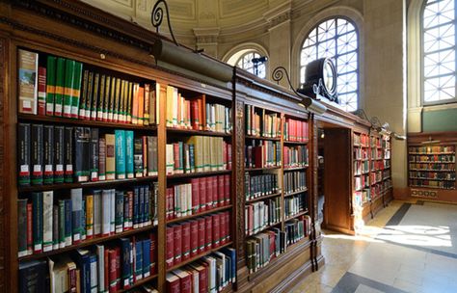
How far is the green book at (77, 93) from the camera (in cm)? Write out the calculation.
Edge pixels: (79, 62), (74, 117)
Real size ≈ 29.5 cm
Size in the image = sqrt((79 - 74)^2 + (117 - 62)^2) = 55 px
Focal length ≈ 240 px
Depth = focal length * real size / size in the image = 240 * 29.5 / 55 = 128.7 cm
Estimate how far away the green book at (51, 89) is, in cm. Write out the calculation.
Edge pixels: (51, 56), (49, 115)
Real size ≈ 29.8 cm
Size in the image = sqrt((51 - 49)^2 + (115 - 56)^2) = 59 px
Depth = focal length * real size / size in the image = 240 * 29.8 / 59 = 121.2 cm
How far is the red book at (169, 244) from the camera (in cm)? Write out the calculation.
Edge pixels: (170, 226), (169, 267)
Real size ≈ 29.3 cm
Size in the image = sqrt((170 - 169)^2 + (267 - 226)^2) = 41 px
Depth = focal length * real size / size in the image = 240 * 29.3 / 41 = 171.5 cm
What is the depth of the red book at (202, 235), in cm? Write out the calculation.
Edge pixels: (202, 217), (202, 252)
Real size ≈ 28.2 cm
Size in the image = 252 - 217 = 35 px
Depth = focal length * real size / size in the image = 240 * 28.2 / 35 = 193.4 cm
